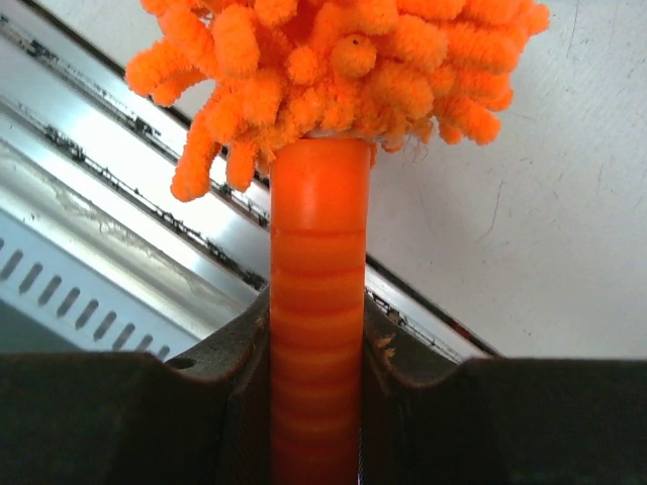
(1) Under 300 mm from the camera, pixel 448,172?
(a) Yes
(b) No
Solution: a
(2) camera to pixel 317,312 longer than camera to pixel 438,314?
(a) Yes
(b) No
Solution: b
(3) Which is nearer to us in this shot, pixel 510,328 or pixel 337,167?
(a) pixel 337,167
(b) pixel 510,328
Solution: a
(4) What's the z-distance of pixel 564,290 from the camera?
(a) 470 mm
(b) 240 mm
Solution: b
